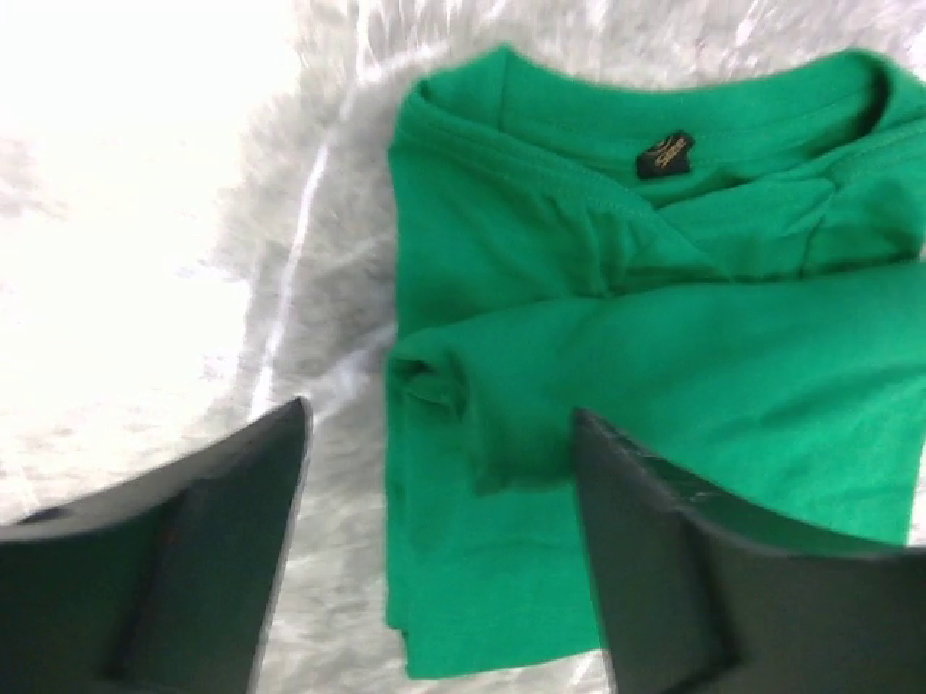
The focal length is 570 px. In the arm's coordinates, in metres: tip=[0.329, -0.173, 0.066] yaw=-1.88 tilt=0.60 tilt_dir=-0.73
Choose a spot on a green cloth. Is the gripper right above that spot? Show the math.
Green cloth: at (728, 307)
Where the gripper would land: (419, 380)
Gap right in the image ≈ 0.106 m
Gap up in the image ≈ 0.017 m
Image right, in the arm's axes = (cos(yaw), sin(yaw)) = (cos(-1.88), sin(-1.88)) = (-0.304, -0.953)
Image up, in the arm's axes = (-sin(yaw), cos(yaw)) = (0.953, -0.304)
Move = gap right · image right + gap up · image up = 0.106 · (-0.304, -0.953) + 0.017 · (0.953, -0.304) = (-0.016, -0.106) m
New position = tip + move = (0.329, -0.173) + (-0.016, -0.106) = (0.313, -0.279) m
Distance to move = √((-0.016)² + (-0.106)²) = 0.107 m
Lined up (within 0.02 m)? 0.107 ≥ 0.02, so no
